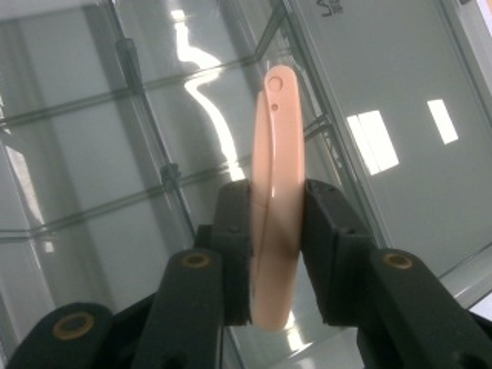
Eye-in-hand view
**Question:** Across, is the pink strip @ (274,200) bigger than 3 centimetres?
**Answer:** no

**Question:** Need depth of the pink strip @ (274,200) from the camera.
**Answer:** 8.6 centimetres or so.

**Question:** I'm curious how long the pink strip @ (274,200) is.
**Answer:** around 7.2 centimetres

